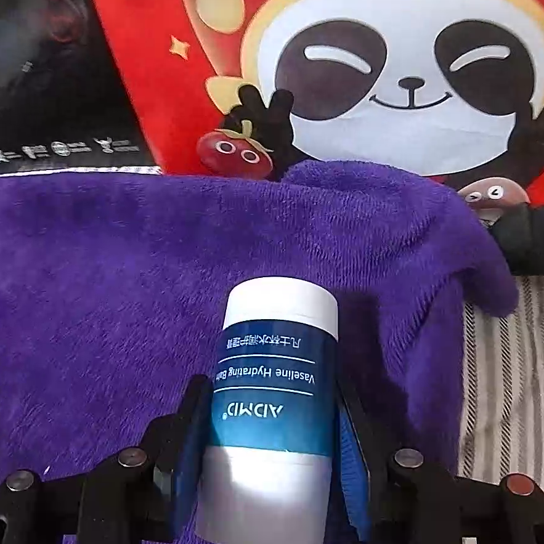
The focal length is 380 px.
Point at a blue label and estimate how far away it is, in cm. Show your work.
Position in the image: (275, 369)
Endpoints: (214, 381), (333, 390)
Apparent span = sqrt((333 - 214)**2 + (390 - 381)**2) = 119 px
Actual span ~ 3.4 cm
Distance from the camera = focal length * actual span / apparent span = 380 * 3.4 / 119 = 10.9 cm
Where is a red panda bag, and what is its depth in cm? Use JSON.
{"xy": [459, 28], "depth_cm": 8.8}
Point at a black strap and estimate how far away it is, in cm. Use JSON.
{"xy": [525, 239], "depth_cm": 13.0}
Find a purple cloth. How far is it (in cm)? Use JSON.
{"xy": [24, 319], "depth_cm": 15.1}
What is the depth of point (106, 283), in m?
0.155
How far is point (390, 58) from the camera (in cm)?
10.3
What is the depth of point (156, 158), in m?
0.171
